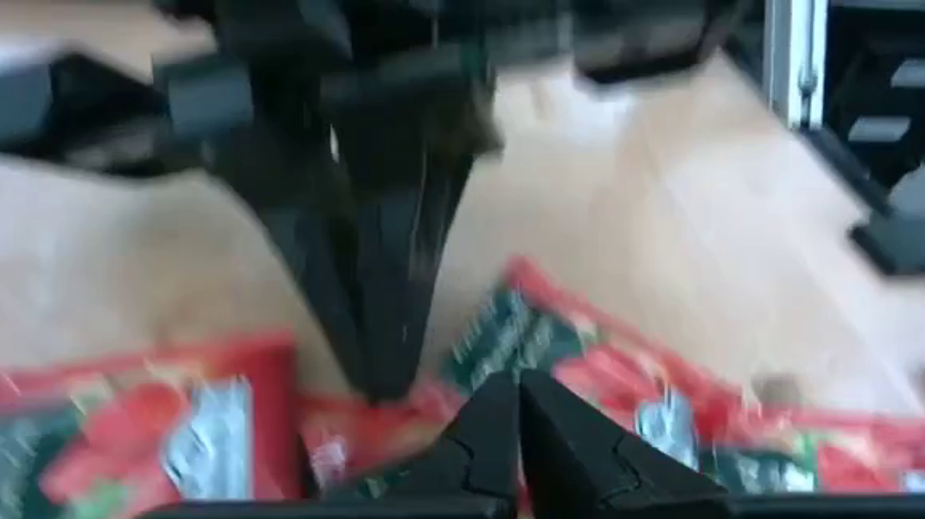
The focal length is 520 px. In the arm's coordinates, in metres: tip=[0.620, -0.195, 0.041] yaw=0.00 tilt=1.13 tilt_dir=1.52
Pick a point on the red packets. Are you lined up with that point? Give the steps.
Red packets: at (173, 431)
Going straight down, the gripper lands at: (491, 450)
Gap right in the picture ≈ -0.075 m
Gap up in the picture ≈ -0.004 m
Picture right, in the arm's axes = (cos(yaw), sin(yaw)) = (cos(0.00), sin(0.00)) = (1.000, 0.000)
Picture up, in the arm's axes = (-sin(yaw), cos(yaw)) = (0.000, 1.000)
Move = gap right * picture right + gap up * picture up = -0.075 * (1.000, 0.000) + (-0.004) * (0.000, 1.000) = (-0.075, -0.004) m
Goal = tip + move = (0.620, -0.195) + (-0.075, -0.004) = (0.545, -0.199) m
Length of the move = sqrt((-0.075)^2 + (-0.004)^2) = 0.075 m
Lined up (within 0.02 m)? 0.075 >= 0.02, so no
